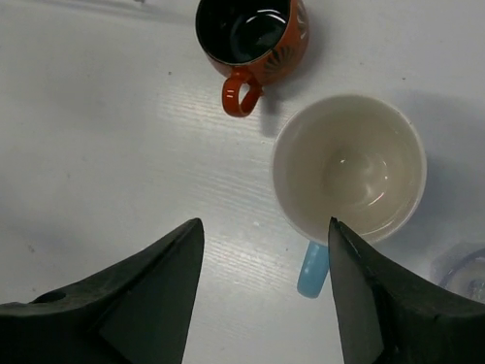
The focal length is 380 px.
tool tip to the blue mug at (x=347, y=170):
15 cm.
